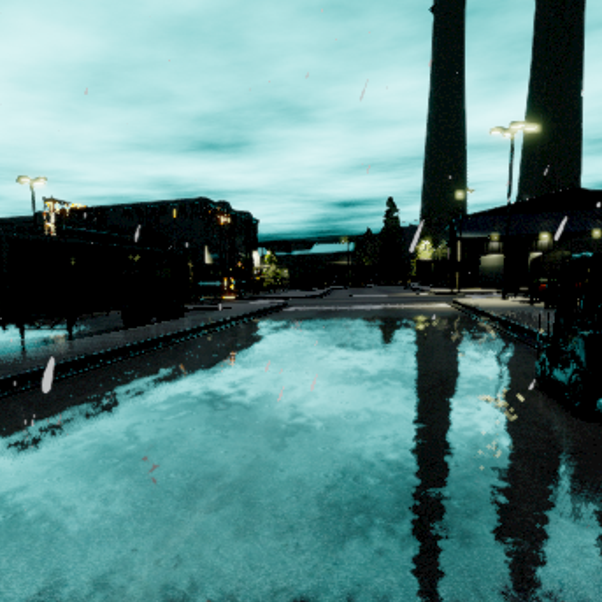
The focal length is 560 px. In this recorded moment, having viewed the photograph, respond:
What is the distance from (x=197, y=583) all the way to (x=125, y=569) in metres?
0.57

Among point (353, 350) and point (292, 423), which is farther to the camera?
point (353, 350)

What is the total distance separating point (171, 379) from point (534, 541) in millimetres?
8481

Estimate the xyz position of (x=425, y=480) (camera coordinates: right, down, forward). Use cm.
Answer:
(121, 182, 563)

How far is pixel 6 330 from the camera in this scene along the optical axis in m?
24.7

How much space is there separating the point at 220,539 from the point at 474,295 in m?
51.4

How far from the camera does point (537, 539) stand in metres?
4.36

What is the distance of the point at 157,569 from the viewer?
145 inches

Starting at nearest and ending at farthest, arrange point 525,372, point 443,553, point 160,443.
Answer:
1. point 443,553
2. point 160,443
3. point 525,372

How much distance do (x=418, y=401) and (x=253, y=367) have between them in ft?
15.7

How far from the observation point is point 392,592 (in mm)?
3519

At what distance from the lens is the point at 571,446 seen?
6833 mm

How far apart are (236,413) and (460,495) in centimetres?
408

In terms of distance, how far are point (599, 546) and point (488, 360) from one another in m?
9.65

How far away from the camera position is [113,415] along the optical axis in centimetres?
836

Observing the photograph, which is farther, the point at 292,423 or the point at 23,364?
the point at 23,364

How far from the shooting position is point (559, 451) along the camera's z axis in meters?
6.62

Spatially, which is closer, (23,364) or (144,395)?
(144,395)

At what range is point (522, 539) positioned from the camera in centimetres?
435

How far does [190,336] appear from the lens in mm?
20468

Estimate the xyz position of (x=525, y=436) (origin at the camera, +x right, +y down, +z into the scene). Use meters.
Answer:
(2.72, 1.73, 7.27)

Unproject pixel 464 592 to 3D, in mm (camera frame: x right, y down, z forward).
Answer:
(1033, 1885, 3560)

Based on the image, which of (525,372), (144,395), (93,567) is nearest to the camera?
(93,567)
